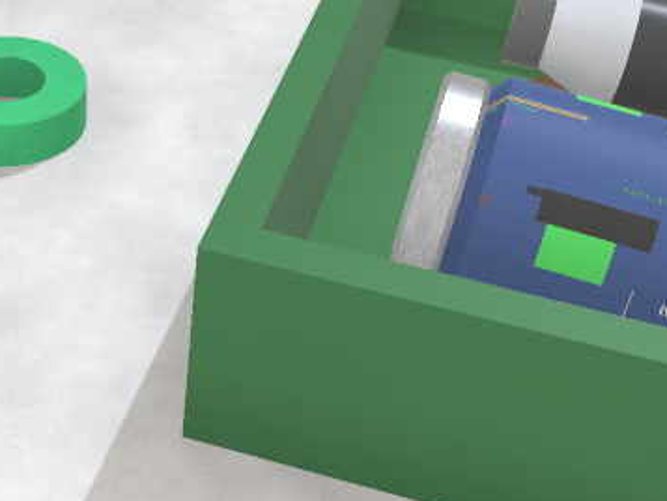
<question>How far away from the viewer does the jar near 636,217 sit?</question>
<answer>382 millimeters</answer>
<question>Which of the spot at pixel 550,258 or the spot at pixel 425,122 is the shorter distance from the camera?</question>
<answer>the spot at pixel 550,258</answer>
<question>Can you tell how far the spot at pixel 417,492 is from the camera?</question>
<answer>390 millimeters</answer>
